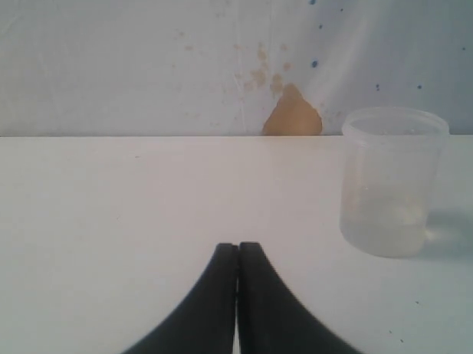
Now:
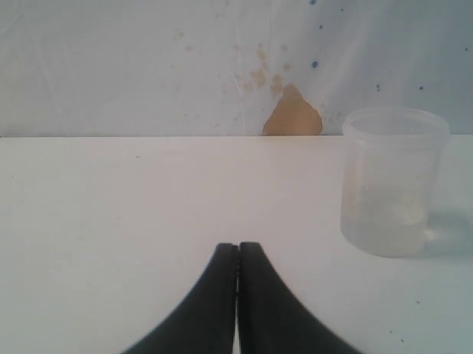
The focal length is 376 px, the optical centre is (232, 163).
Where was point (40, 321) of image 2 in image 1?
[39, 321]
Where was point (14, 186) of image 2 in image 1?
[13, 185]
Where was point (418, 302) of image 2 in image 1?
[417, 302]
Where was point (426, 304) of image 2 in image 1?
[425, 305]
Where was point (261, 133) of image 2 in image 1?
[260, 133]
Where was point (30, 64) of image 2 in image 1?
[29, 63]
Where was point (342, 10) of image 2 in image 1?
[342, 10]
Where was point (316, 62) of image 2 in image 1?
[316, 62]
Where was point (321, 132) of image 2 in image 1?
[321, 132]
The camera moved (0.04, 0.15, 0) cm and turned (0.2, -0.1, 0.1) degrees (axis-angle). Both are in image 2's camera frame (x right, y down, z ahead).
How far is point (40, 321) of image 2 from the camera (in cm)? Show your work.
In image 1: (39, 321)
Lens distortion: small
With the camera's turn undone = (39, 321) rotated by (-0.2, 0.1, -0.1) degrees = (40, 323)
Disparity in y = 323 - 321 = 2 px, too small to triangulate
Estimated depth ≈ 34.1 cm
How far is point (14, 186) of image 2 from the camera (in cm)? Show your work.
In image 1: (13, 185)
Lens distortion: small
With the camera's turn undone = (13, 185) rotated by (-0.2, 0.1, -0.1) degrees = (14, 187)
Disparity in y = 187 - 186 = 1 px, too small to triangulate
Estimated depth ≈ 57.4 cm
